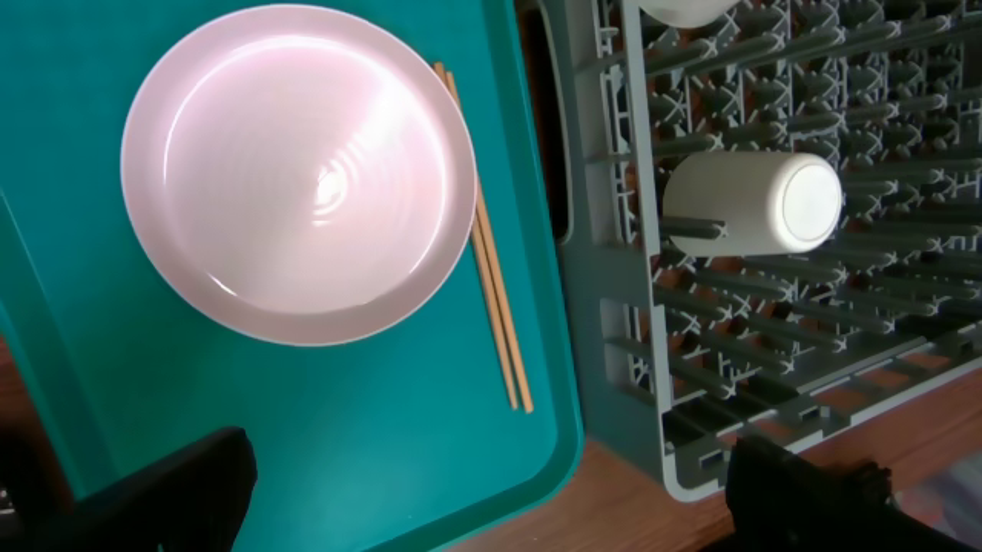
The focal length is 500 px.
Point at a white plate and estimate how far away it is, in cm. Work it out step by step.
Position in the image: (298, 161)
Edges: (121, 175), (474, 175)
Apparent size = 474 - 121 = 353 px
True size: about 18.6 cm
Depth = focal length * true size / apparent size = 500 * 18.6 / 353 = 26.3 cm
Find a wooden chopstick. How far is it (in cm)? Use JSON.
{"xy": [488, 267], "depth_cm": 33.9}
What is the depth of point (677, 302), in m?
0.344
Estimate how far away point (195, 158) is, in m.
0.266
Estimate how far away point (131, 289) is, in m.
0.270
